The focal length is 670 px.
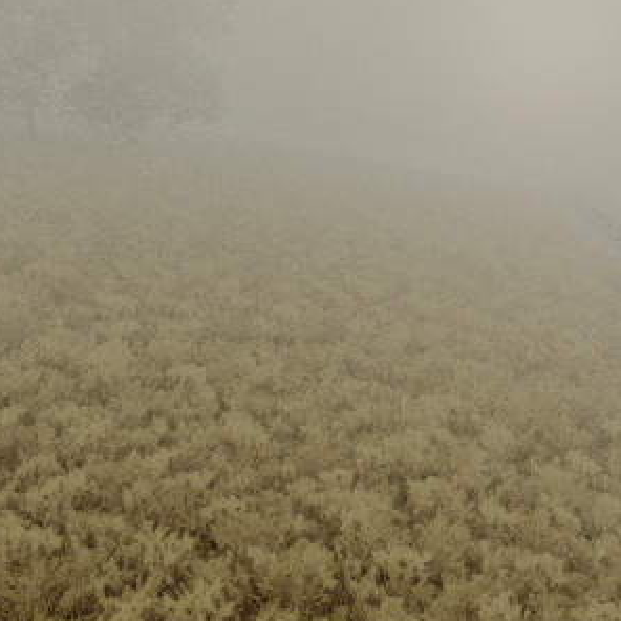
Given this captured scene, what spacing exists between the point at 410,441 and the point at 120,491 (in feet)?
12.7

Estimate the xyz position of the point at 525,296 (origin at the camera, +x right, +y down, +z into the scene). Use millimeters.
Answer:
(6179, -421, 18550)

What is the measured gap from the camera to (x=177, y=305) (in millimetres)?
13947

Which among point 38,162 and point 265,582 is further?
point 38,162

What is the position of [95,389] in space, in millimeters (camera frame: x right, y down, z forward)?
(-3189, 1142, 10811)

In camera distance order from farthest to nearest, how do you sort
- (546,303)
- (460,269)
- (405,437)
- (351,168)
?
(351,168), (460,269), (546,303), (405,437)

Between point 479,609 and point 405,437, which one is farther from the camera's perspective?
point 405,437

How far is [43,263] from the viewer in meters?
14.7

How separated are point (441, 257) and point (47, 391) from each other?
47.0ft

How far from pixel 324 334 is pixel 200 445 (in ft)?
17.8

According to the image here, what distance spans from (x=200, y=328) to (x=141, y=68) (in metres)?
27.8

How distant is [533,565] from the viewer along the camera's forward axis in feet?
24.4

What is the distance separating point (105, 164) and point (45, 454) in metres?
24.6

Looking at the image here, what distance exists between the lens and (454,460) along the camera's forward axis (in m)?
8.99

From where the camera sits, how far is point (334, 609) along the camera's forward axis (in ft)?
23.0

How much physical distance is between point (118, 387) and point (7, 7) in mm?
25925

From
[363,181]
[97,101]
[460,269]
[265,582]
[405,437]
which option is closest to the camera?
[265,582]

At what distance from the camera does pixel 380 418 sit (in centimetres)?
1039

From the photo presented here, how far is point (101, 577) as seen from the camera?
22.8ft

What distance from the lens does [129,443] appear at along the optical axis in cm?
933

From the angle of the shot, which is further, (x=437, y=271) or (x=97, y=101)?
(x=97, y=101)
